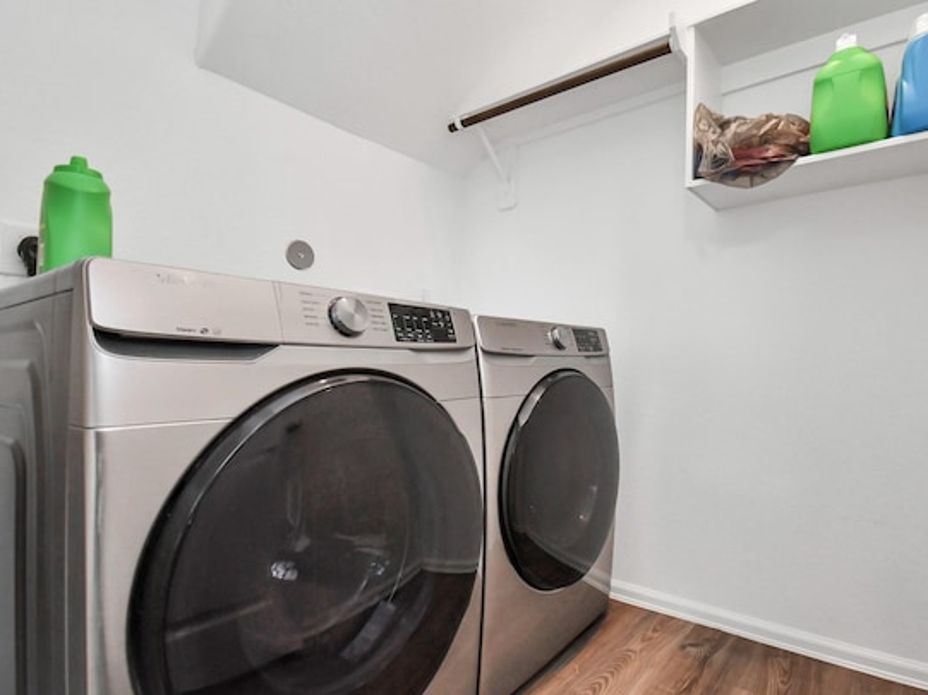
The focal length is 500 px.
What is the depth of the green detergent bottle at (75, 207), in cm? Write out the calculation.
Edges: (73, 155), (73, 262)
Real span ≈ 21.8 cm
Span in pixels = 262 - 155 = 107 px
Depth = focal length * real span / span in pixels = 500 * 21.8 / 107 = 101.9 cm
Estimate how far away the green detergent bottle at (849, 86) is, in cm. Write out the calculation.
Edges: (848, 33), (848, 148)
Real span ≈ 28.4 cm
Span in pixels = 148 - 33 = 115 px
Depth = focal length * real span / span in pixels = 500 * 28.4 / 115 = 123.5 cm
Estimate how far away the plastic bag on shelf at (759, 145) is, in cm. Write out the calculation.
Edges: (692, 145), (809, 145)
Real span ≈ 31.3 cm
Span in pixels = 809 - 692 = 117 px
Depth = focal length * real span / span in pixels = 500 * 31.3 / 117 = 133.8 cm
